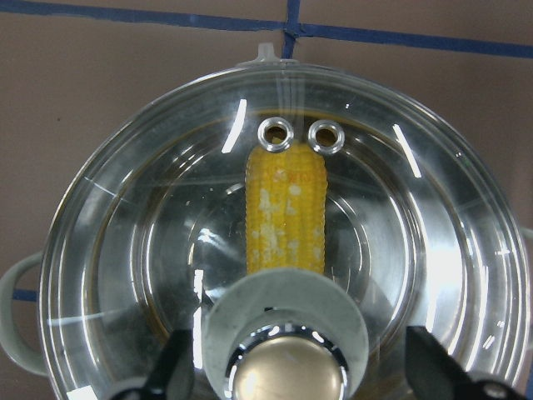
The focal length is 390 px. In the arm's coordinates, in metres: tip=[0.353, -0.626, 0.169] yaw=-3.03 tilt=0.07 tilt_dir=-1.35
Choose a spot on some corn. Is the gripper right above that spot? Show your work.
Corn: at (286, 182)
Going straight down, the gripper lands at: (296, 339)
Error right in the image ≈ -0.001 m
Error up in the image ≈ 0.064 m
Image right, in the arm's axes = (cos(yaw), sin(yaw)) = (cos(-3.03), sin(-3.03)) = (-0.994, -0.111)
Image up, in the arm's axes = (-sin(yaw), cos(yaw)) = (0.111, -0.994)
Move = error right × image right + error up × image up = -0.001 × (-0.994, -0.111) + 0.064 × (0.111, -0.994) = (0.008, -0.064) m
Goal = tip + move = (0.353, -0.626) + (0.008, -0.064) = (0.361, -0.690) m
Distance to move = √(0.008² + (-0.064)²) = 0.064 m
Lined up (within 0.02 m)? 0.064 ≥ 0.02, so no
